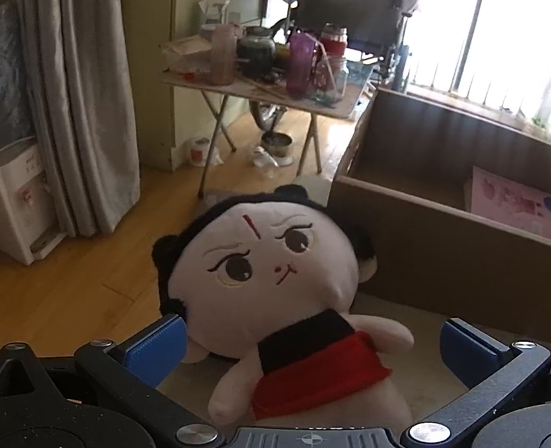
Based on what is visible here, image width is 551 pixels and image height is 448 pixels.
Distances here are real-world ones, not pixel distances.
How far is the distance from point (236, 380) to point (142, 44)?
44.28 inches

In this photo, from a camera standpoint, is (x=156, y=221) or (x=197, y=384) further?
(x=156, y=221)

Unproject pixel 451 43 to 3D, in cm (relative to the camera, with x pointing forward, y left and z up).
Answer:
(163.1, -83.4, 88.2)

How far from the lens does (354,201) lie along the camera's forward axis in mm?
296

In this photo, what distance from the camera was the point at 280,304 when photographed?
0.241 meters

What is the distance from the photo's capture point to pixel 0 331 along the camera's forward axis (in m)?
0.796

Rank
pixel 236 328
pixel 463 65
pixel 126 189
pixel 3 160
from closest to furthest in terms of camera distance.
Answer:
pixel 236 328 → pixel 3 160 → pixel 126 189 → pixel 463 65

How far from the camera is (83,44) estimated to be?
2.528 ft

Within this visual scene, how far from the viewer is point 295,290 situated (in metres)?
0.242

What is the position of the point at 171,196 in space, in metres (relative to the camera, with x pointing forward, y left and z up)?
(1.238, 0.336, 0.086)

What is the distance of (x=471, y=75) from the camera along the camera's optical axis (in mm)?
1678

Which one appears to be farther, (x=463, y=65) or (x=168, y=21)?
(x=463, y=65)

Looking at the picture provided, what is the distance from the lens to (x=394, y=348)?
0.783 ft

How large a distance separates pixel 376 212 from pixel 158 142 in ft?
3.716

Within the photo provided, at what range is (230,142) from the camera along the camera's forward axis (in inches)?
56.22

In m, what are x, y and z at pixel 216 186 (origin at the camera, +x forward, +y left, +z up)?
(1.294, 0.196, 0.124)

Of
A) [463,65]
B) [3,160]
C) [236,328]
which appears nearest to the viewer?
[236,328]

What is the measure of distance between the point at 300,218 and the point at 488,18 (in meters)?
1.833

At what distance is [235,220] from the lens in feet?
0.891

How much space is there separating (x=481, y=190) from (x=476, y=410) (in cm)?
46.5

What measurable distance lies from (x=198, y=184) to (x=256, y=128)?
44.7 cm

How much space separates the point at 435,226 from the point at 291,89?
29.03 inches

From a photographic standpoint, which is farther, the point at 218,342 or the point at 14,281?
the point at 14,281
